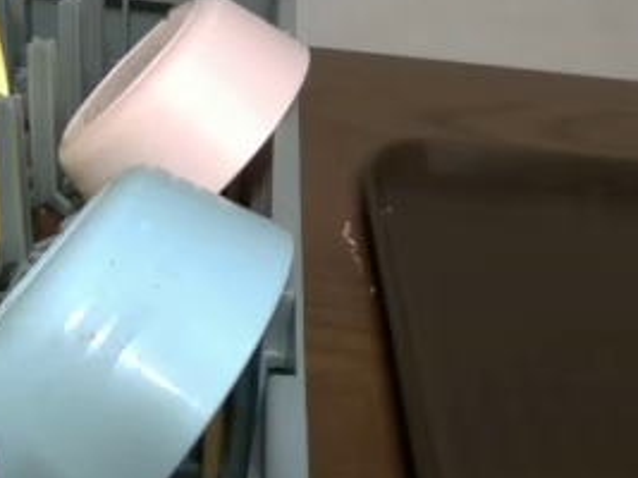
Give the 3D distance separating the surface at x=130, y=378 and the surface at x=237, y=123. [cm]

Around 15.2 cm.

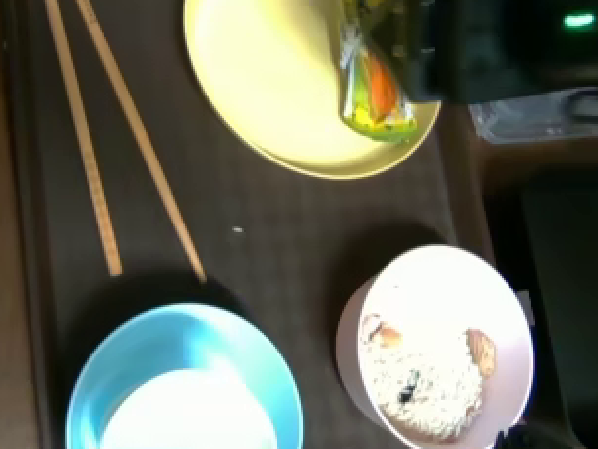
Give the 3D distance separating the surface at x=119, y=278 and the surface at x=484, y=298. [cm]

Around 22.5 cm.

